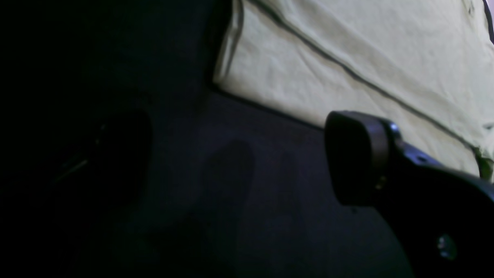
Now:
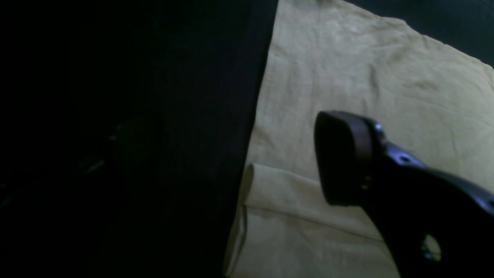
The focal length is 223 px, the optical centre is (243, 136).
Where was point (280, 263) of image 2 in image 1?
out of view
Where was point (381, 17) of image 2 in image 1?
out of view
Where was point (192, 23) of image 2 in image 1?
out of view
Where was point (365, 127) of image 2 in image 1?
on the gripper
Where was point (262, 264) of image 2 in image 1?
out of view
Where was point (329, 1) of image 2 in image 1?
out of view
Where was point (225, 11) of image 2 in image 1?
out of view
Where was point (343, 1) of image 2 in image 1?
out of view
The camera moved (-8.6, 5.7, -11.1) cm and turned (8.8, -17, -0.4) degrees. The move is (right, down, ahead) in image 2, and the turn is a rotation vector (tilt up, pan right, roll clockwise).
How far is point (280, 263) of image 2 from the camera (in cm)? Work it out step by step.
Match in image 1: out of view, so can't triangulate
Depth by eye ≈ 20.0 cm
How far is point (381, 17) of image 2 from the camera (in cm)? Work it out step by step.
Match in image 1: out of view, so can't triangulate
Depth by eye ≈ 29.6 cm
